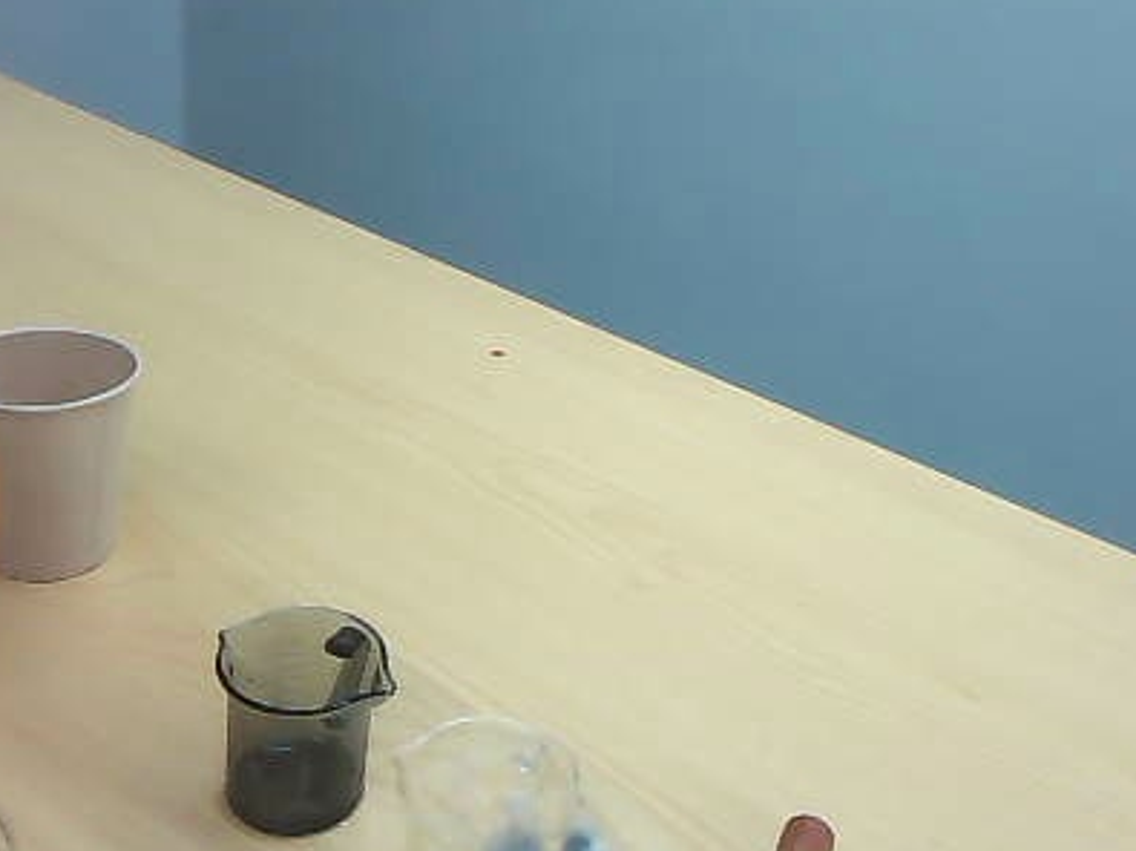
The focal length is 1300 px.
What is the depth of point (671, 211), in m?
1.927
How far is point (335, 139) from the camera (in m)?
2.247
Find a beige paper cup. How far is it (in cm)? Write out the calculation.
Position in the image: (41, 412)
Opposite edges: (51, 329), (51, 579)
Size in the image = 579 - 329 = 250 px
True size ≈ 11.0 cm
Distance = focal length · true size / size in the image = 1300 · 11.0 / 250 = 57.2 cm
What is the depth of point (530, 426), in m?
0.765
